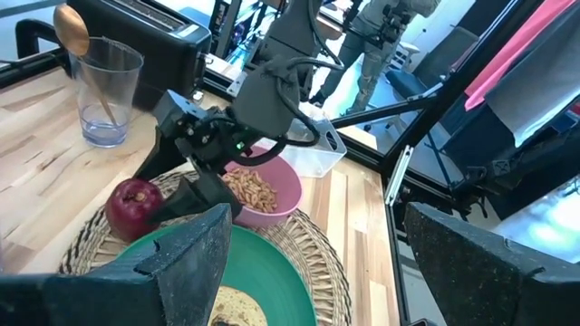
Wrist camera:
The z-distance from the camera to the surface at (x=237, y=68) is 0.850 m.
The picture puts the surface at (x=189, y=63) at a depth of 0.515 m.
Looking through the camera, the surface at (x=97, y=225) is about 0.369 m away.
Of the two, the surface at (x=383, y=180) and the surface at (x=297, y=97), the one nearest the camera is the surface at (x=297, y=97).
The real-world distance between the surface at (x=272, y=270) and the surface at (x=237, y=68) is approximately 0.630 m.
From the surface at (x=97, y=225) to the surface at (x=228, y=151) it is 0.203 m.
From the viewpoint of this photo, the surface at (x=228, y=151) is 0.328 m away.
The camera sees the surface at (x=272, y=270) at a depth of 0.408 m.
